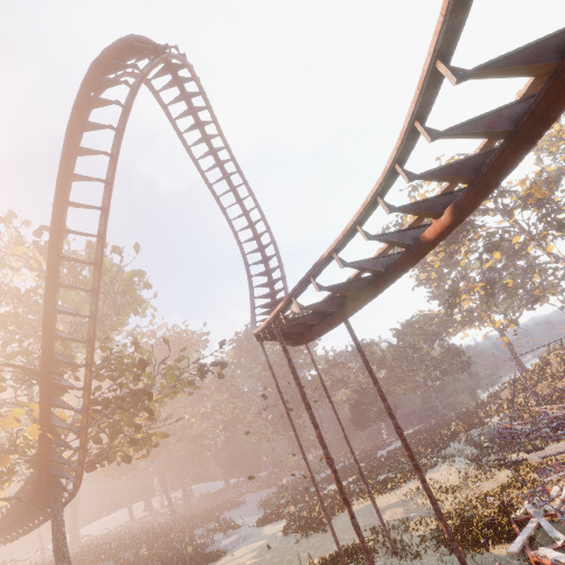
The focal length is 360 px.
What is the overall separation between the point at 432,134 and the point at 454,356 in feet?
233

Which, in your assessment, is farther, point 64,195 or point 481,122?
point 64,195

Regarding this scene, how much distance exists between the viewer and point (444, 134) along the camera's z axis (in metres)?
4.81

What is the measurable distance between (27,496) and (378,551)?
1706 cm

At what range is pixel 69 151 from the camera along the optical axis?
11.6 metres

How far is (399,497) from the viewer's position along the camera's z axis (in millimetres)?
23107

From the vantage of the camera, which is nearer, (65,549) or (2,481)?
(2,481)

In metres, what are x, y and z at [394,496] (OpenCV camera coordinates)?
(7.62, 14.63, 23.68)

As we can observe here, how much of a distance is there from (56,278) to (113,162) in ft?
13.9

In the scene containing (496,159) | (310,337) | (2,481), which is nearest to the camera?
(496,159)

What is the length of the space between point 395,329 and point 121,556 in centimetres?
5887

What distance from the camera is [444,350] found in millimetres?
66329

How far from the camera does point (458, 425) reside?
41063 millimetres

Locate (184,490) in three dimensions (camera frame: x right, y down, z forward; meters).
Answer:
(-17.99, 38.12, 62.32)

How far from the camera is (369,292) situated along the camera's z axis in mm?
8006

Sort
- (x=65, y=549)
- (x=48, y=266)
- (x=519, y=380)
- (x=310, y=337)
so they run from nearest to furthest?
(x=310, y=337)
(x=48, y=266)
(x=65, y=549)
(x=519, y=380)

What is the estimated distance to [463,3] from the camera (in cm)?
372

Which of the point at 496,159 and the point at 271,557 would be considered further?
the point at 271,557

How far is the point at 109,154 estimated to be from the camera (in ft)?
38.6

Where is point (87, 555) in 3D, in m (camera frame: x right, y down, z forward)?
(-19.03, 26.72, 32.63)

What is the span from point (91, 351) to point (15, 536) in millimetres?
17563

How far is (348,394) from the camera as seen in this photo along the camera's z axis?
233 feet

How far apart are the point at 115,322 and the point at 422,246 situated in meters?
17.3
